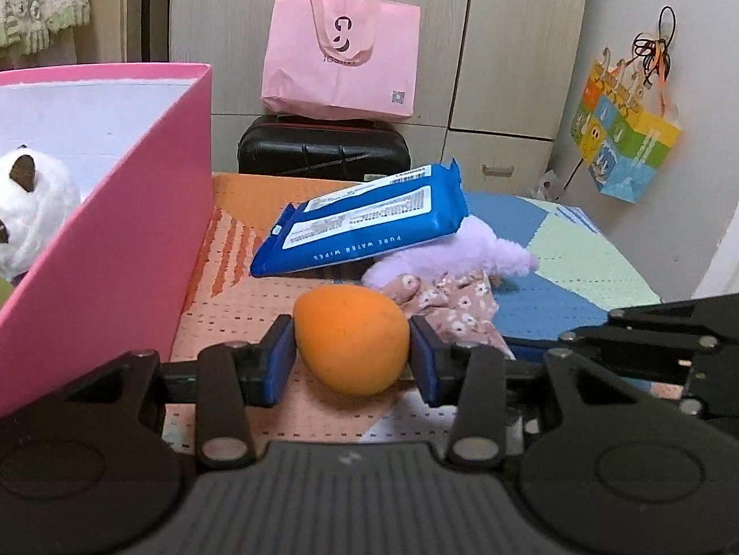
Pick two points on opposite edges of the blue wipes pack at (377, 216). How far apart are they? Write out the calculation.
Real span ≈ 13.1 cm
Edge pixels: (257, 250), (463, 193)
Span in pixels = √((463 − 257)² + (250 − 193)²) = 214 px
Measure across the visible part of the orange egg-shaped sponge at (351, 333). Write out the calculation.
Real span ≈ 3.9 cm
Edge pixels: (351, 285), (351, 394)
Span in pixels = 394 − 285 = 109 px
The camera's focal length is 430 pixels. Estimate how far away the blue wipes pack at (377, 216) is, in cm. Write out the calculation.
Distance = focal length × real span ÷ span in pixels = 430 × 13.1 ÷ 214 = 26.3 cm
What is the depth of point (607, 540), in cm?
3.4
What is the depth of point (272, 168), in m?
0.85
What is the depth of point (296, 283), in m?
0.26
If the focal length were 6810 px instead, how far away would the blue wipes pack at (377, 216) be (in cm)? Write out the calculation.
Distance = focal length × real span ÷ span in pixels = 6810 × 13.1 ÷ 214 = 416.9 cm
